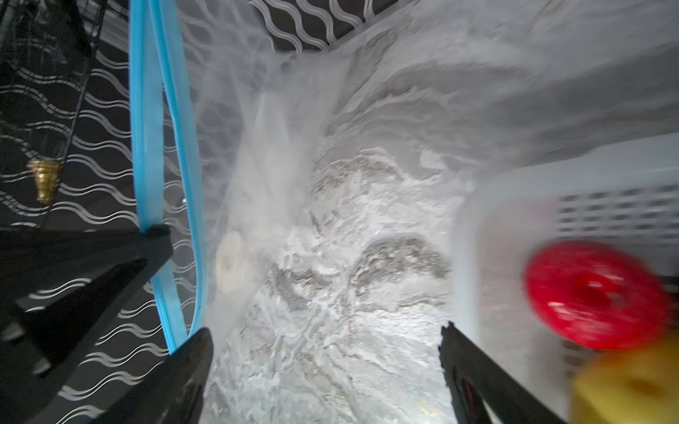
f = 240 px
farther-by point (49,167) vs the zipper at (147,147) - 18.3 centimetres
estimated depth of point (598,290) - 13.7 centimetres
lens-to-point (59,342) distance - 10.6 centimetres
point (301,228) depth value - 38.9 centimetres
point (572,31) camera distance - 20.7 centimetres
